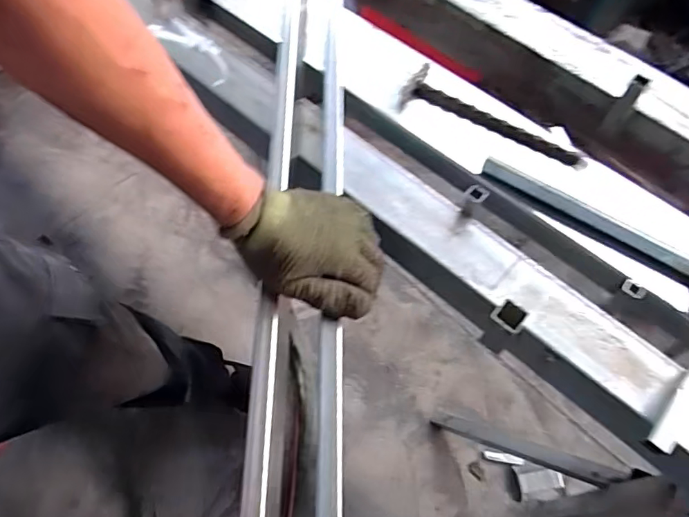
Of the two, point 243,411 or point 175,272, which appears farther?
point 175,272

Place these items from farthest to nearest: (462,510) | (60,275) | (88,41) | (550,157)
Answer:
(462,510) > (550,157) > (60,275) > (88,41)

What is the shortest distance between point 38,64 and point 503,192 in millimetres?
555

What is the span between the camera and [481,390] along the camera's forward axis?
1262 mm

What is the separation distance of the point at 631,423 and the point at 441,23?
683 mm

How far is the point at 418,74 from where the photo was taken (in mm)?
807

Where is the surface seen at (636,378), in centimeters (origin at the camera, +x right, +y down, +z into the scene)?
(31.4, 12.9, 54.2)

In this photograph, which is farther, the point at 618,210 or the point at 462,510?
the point at 462,510

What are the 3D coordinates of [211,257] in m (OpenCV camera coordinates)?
(-0.379, -0.002, 1.450)

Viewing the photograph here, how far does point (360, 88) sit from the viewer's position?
0.916 meters

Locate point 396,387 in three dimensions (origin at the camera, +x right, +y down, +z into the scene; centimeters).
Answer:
(13.0, 32.0, 126.1)

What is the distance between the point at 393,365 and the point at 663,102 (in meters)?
0.823

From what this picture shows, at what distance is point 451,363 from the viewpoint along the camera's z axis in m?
1.294

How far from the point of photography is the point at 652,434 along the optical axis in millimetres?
497

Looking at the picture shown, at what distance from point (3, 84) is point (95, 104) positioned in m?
1.707

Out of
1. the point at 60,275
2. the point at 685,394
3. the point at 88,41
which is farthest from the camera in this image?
the point at 60,275

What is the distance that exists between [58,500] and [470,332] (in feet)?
3.402

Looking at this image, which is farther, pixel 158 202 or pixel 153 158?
pixel 158 202

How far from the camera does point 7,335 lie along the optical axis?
0.556 metres

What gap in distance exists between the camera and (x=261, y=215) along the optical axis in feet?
1.459

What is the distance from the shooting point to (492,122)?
761 mm

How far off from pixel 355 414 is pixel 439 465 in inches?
8.88

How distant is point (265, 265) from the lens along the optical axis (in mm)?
449
